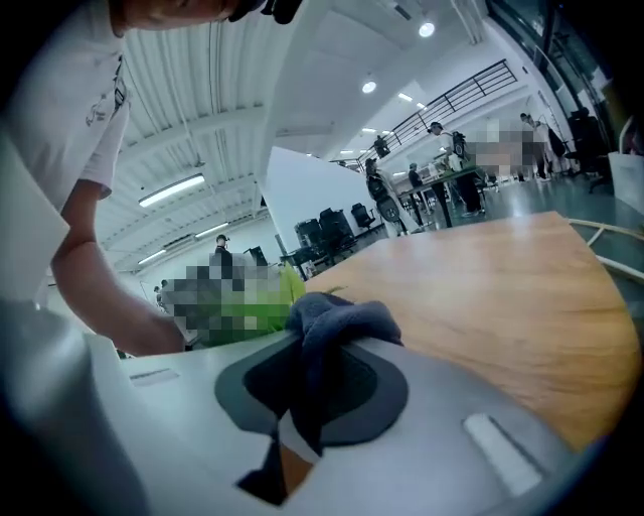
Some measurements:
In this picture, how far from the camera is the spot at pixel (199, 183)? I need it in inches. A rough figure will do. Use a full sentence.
Seen from the camera, the spot at pixel (199, 183) lies at a depth of 102 in.

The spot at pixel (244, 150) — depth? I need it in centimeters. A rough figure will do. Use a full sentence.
In this image, the depth of the spot at pixel (244, 150) is roughly 234 cm.

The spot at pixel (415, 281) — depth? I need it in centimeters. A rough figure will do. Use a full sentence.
Looking through the camera, the spot at pixel (415, 281) is about 38 cm away.

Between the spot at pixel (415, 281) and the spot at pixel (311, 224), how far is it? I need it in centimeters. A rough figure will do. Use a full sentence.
The spot at pixel (415, 281) lies at a distance from the spot at pixel (311, 224) of about 326 cm.

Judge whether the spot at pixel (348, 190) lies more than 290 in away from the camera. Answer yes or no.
no

